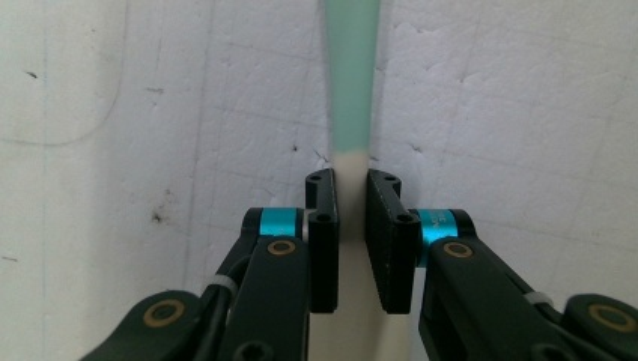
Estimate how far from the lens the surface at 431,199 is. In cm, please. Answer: 10.8
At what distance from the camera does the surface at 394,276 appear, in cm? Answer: 7.3
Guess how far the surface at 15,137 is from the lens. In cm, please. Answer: 10.6
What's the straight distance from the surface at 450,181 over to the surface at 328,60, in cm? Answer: 5.5
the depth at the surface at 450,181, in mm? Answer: 107
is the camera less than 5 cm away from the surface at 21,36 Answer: no
